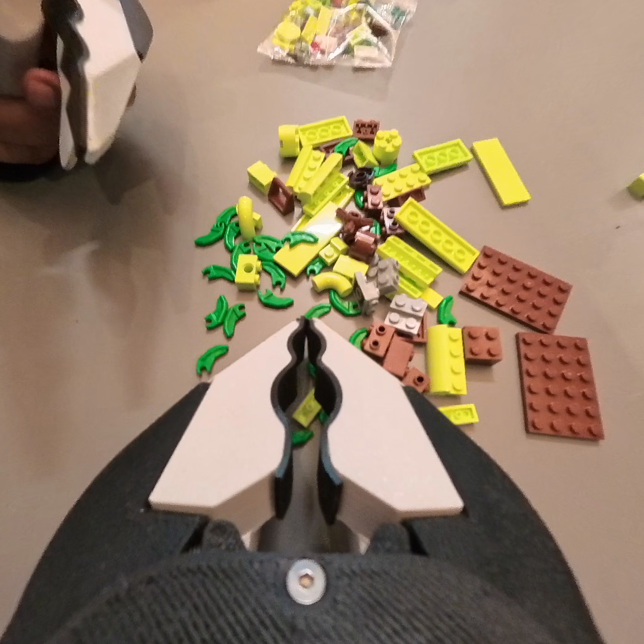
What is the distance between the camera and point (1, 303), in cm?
16.9cm.

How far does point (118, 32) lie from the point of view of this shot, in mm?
Depth: 140mm.

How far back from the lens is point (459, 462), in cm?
Approximately 7.2cm.

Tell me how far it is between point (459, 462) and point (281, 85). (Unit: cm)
I get 26.3cm.

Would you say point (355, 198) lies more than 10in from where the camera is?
nope

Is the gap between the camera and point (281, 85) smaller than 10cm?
nope

